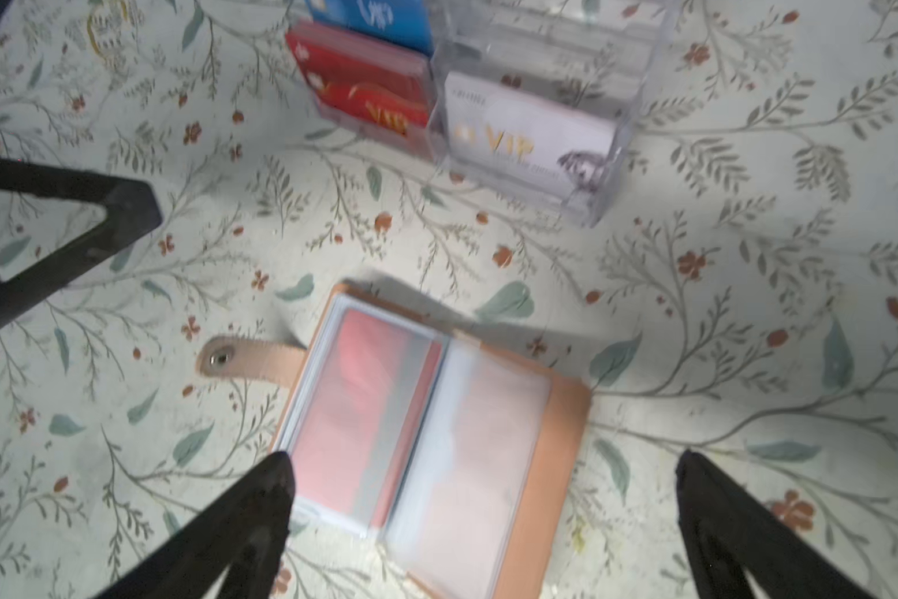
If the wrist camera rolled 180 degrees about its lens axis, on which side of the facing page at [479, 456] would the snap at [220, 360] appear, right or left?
right
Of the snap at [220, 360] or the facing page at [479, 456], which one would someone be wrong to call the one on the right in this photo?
the snap
